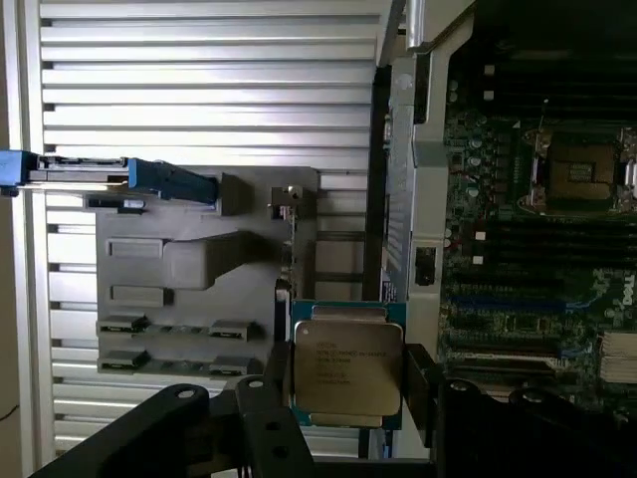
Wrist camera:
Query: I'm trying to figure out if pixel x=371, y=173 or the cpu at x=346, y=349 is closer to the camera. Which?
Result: The cpu at x=346, y=349 is closer.
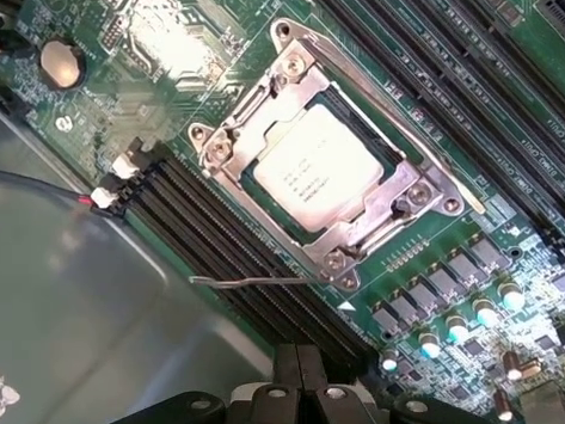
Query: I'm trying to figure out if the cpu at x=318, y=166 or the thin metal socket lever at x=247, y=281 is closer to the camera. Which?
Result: The cpu is closer.
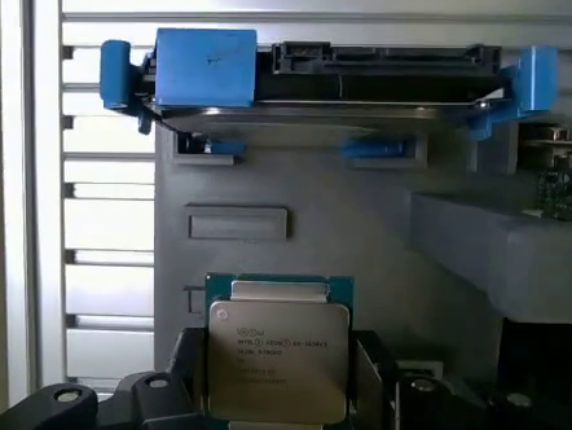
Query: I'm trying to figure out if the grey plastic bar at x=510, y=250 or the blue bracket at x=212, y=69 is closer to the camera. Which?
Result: The blue bracket is closer.
